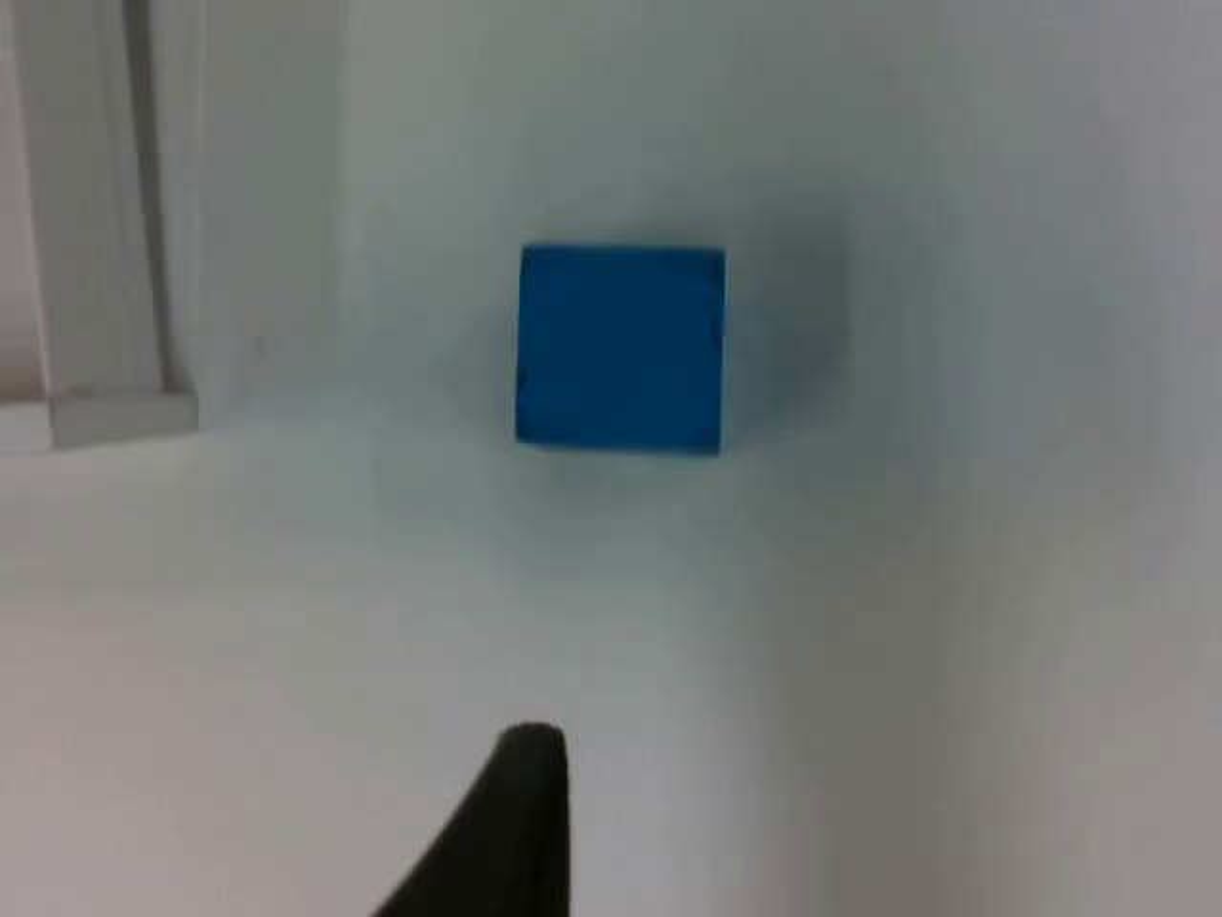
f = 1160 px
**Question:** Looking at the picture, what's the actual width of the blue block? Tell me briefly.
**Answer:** Looks like 4.9 cm.

